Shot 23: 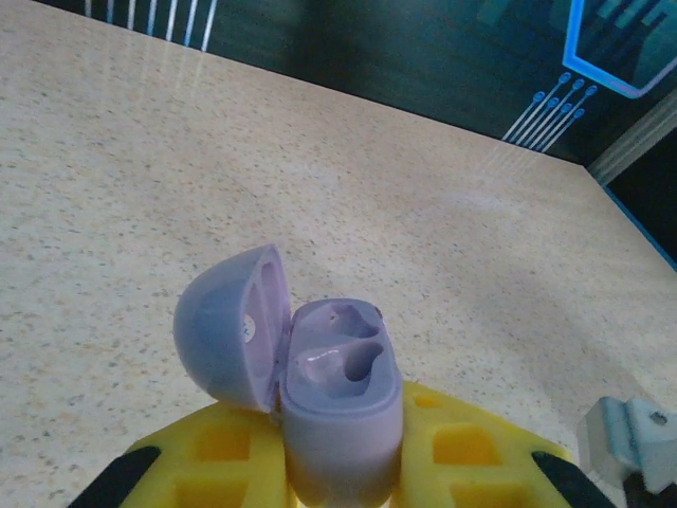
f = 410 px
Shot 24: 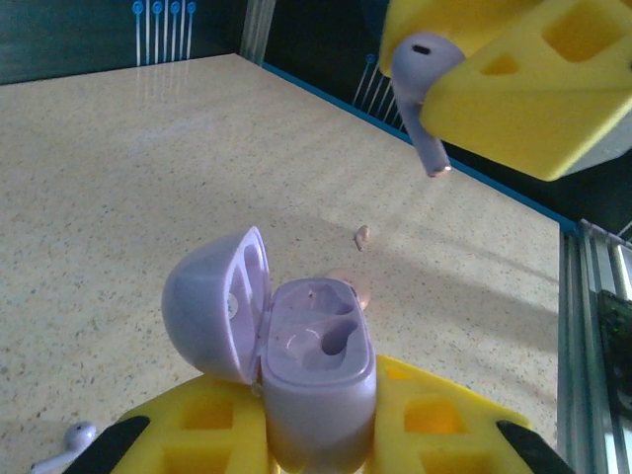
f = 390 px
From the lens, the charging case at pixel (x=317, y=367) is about 67 mm away.
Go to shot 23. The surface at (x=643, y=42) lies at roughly 623 mm from the camera.
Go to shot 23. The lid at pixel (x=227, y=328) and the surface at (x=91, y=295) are 214 mm apart.
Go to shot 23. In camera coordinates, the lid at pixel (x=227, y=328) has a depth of 59 mm.
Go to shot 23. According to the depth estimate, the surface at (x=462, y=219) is 469 mm from the camera.
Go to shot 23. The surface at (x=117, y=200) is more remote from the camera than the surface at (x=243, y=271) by 209 mm.
